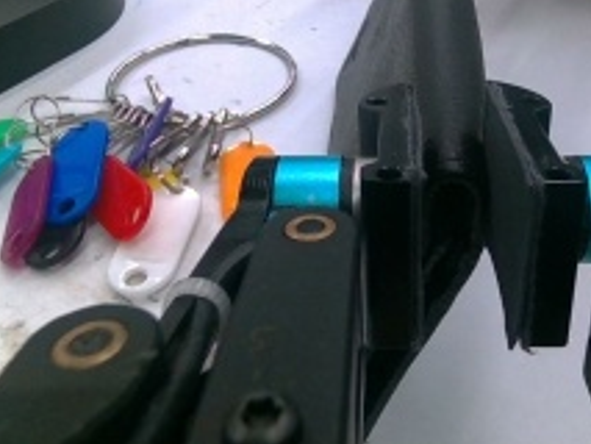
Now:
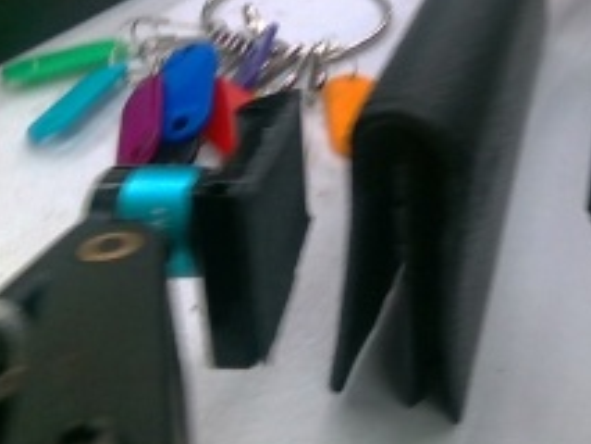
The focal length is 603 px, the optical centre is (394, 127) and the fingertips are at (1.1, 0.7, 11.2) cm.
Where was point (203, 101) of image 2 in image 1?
[91, 181]
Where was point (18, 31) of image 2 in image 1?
out of view
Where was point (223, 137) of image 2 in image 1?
[111, 217]
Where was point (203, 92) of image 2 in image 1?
[92, 172]
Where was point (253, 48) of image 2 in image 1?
[151, 122]
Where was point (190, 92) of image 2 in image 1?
[79, 173]
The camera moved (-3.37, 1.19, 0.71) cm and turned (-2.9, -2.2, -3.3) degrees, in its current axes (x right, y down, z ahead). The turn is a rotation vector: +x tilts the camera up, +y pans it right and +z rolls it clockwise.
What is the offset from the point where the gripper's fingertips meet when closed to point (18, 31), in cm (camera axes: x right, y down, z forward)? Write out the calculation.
Same point in image 1: out of view, so can't triangulate
Depth ≈ 24.5 cm
Right of the camera = (x - centre x) · depth / focal length = (18 - 394) · 24.5 / 603 = -15.3 cm
Down from the camera = (y - centre y) · depth / focal length = (31 - 127) · 24.5 / 603 = -3.9 cm
From the fingertips = (right, down, depth) - fingertips = (-15.3, -3.9, 24.5) - (1.1, 0.7, 11.2) = (-16.4, -4.6, 13.3) cm
Is that point where the fingertips would close? no
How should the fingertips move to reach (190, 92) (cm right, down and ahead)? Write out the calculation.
Same point in image 1: (79, 173)
Lens distortion: small
Without the rotation = (79, 173) rotated by (2.9, 2.2, 3.3) degrees = (107, 125)
Parallax in x = 107 - 190 = -83 px
Pixels from centre = 107 - 394 = -287 px
Depth = (focal length · move right - pixels from centre · move ahead) / parallax = (603 · (-3.37) - (-287) · 0.71) / (-83) = (-2032.11 - (-203.77)) / (-83) = -1828.34 / (-83) = 22.0 cm
Right of the camera = (x - centre x) · depth / focal length = (190 - 394) · 22.0 / 603 = -7.4 cm
Down from the camera = (y - centre y) · depth / focal length = (92 - 127) · 22.0 / 603 = -1.3 cm
From the fingertips = (right, down, depth) - fingertips = (-7.4, -1.3, 22.0) - (1.1, 0.7, 11.2) = (-8.5, -2.0, 10.8) cm
Is that point where the fingertips would close? no
